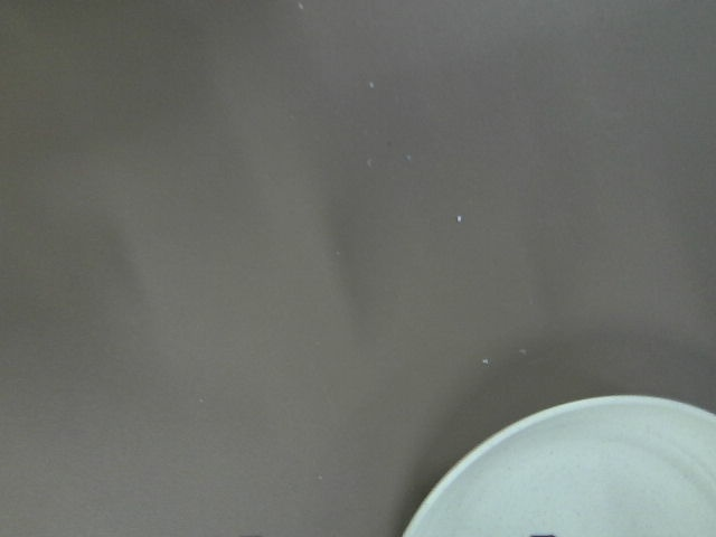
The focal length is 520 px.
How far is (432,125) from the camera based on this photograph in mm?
231

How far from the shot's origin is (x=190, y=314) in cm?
21.8

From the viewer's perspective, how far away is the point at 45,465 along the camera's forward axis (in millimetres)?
212

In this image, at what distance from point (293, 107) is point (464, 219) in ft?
0.293

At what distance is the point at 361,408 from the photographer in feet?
0.742

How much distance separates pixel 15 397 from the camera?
0.690 ft

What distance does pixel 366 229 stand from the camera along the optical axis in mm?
227

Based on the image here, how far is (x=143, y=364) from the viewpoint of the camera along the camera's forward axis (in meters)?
0.216

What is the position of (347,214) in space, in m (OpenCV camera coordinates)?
(-0.005, -0.025, 0.226)

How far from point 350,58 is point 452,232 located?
0.088 metres

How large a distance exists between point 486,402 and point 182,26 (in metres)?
0.208

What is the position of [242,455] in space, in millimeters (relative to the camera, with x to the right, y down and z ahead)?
(-49, 78, 220)

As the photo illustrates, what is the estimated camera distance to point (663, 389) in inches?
9.60

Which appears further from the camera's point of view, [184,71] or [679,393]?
[679,393]

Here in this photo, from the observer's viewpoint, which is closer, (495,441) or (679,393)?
(495,441)

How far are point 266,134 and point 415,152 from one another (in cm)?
6.5

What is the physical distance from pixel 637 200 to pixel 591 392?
0.300 ft

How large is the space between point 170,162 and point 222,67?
0.046 meters

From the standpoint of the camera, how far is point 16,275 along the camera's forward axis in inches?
8.29

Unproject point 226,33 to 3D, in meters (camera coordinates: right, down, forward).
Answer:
(-0.056, -0.101, 0.221)
